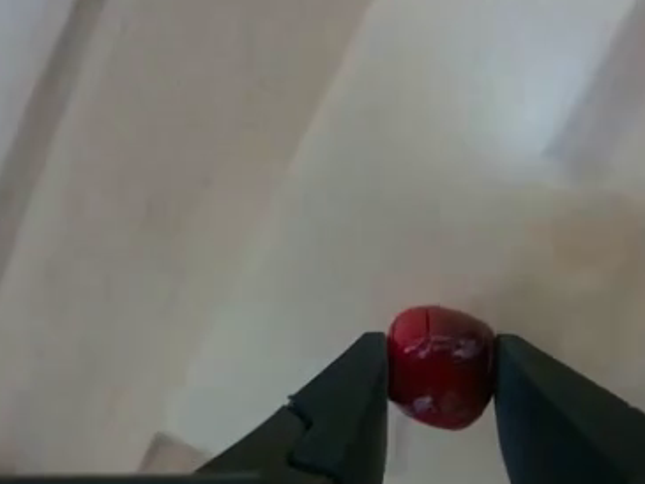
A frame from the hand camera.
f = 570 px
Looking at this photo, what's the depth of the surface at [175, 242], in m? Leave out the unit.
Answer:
0.124
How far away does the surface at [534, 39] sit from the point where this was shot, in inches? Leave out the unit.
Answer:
4.2
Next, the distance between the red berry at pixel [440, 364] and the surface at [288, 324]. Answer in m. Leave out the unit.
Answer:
0.039
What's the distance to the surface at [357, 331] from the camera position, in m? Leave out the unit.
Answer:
0.125
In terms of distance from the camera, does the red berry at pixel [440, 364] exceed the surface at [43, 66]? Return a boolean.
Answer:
False
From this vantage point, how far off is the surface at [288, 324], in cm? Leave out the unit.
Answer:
12.6
